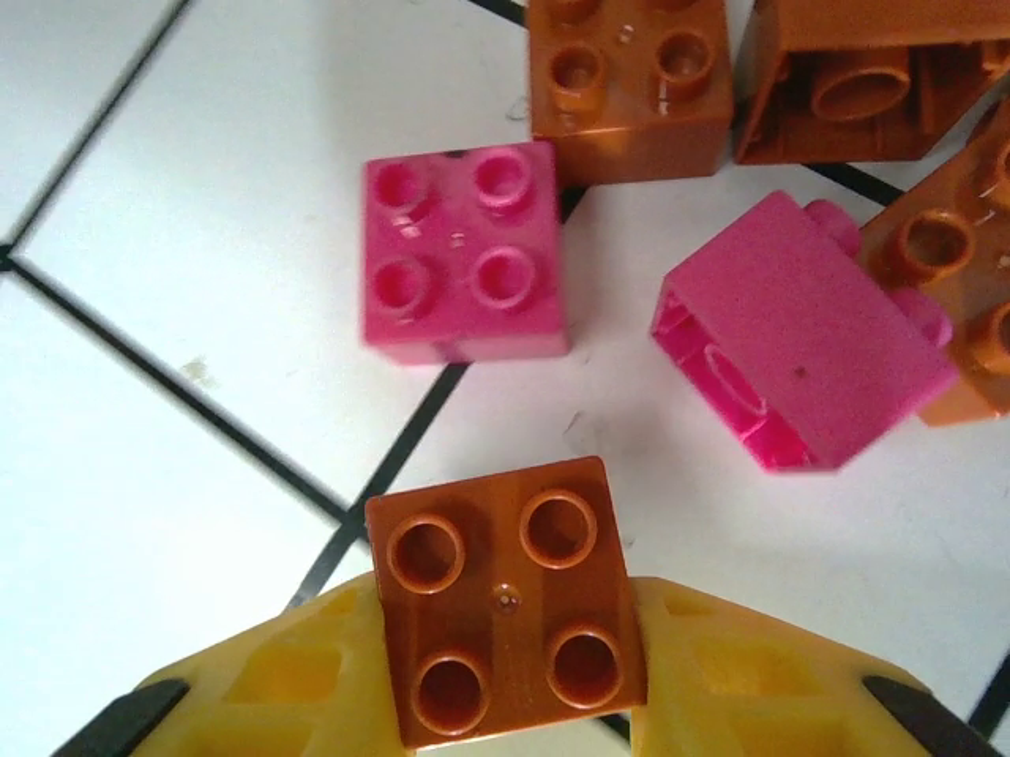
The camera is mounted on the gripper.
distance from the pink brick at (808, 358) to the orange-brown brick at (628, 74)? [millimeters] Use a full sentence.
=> distance from the pink brick at (808, 358) to the orange-brown brick at (628, 74) is roughly 53 mm
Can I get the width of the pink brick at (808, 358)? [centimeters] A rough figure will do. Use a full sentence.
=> The span of the pink brick at (808, 358) from edge to edge is 3 cm.
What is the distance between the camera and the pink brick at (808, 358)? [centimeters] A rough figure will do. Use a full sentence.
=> From the viewpoint of this photo, the pink brick at (808, 358) is 8 cm away.
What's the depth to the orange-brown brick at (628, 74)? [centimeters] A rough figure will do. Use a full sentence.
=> From where the picture was taken, the orange-brown brick at (628, 74) is about 10 cm away.
